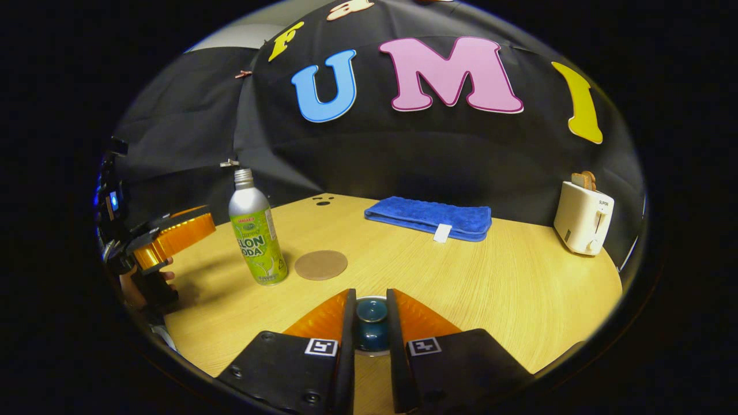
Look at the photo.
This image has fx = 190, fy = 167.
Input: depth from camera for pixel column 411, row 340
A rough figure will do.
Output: Roughly 7 cm.
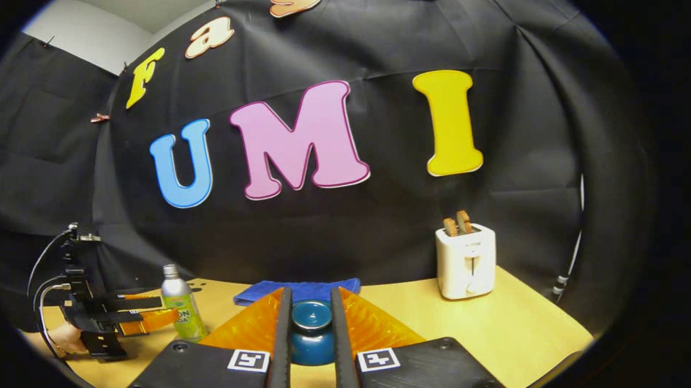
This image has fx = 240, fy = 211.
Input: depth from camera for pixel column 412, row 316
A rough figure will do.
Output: Roughly 43 cm.
